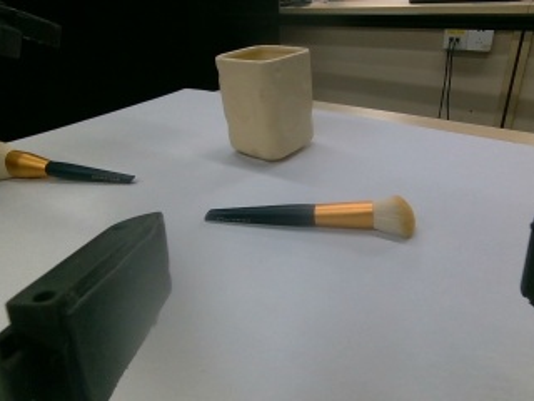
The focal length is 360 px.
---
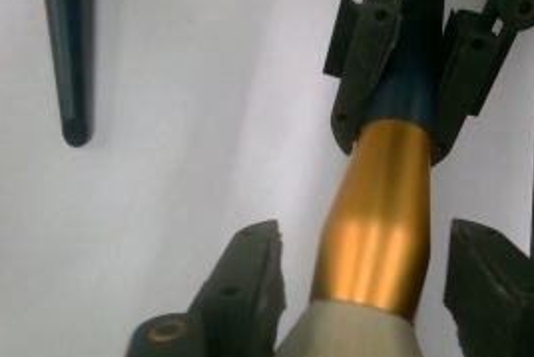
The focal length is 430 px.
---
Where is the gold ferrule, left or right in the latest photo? Right.
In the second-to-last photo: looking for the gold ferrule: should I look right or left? Right.
